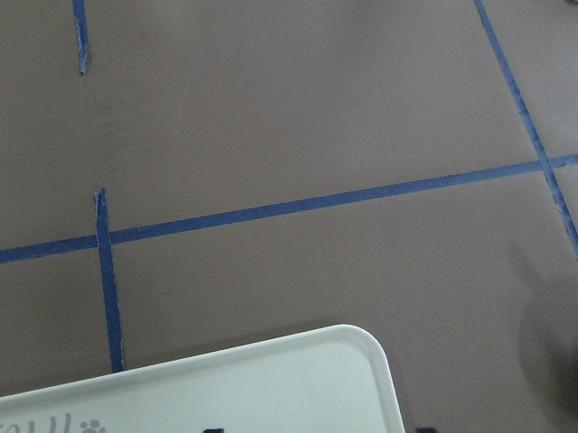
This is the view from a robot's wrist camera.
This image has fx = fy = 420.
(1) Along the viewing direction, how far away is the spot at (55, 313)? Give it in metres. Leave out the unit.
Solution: 0.302
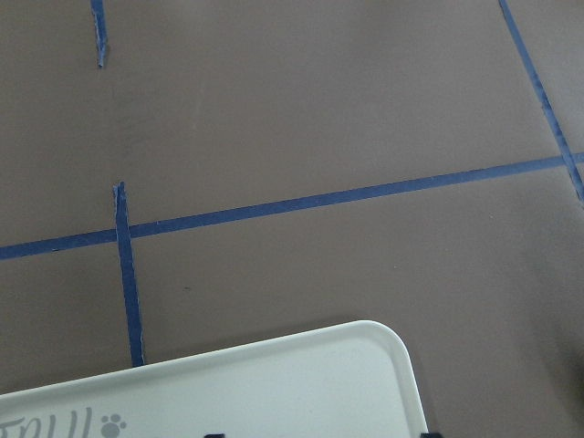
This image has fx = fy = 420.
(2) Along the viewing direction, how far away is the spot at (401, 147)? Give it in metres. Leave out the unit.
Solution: 0.376
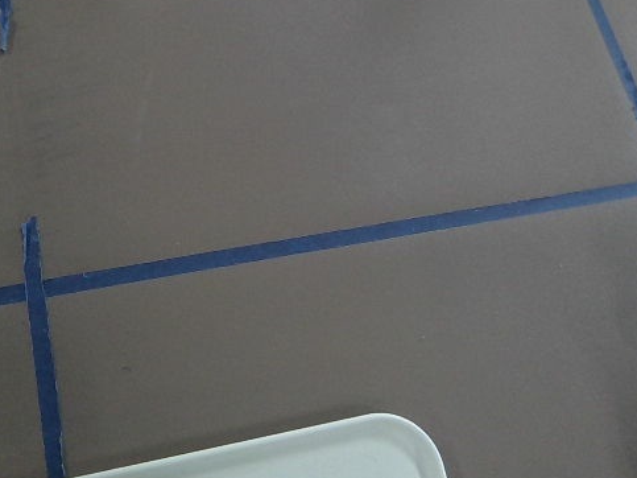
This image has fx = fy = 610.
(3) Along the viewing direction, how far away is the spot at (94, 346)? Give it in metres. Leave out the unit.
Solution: 0.315
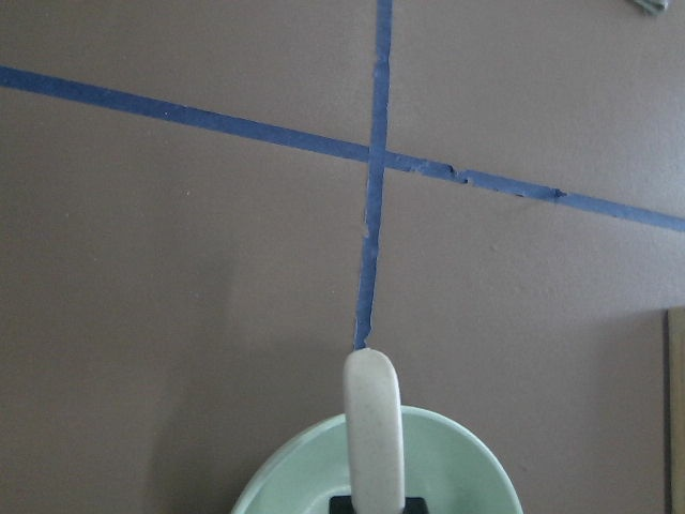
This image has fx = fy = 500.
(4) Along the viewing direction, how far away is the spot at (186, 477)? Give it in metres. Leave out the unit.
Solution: 0.228
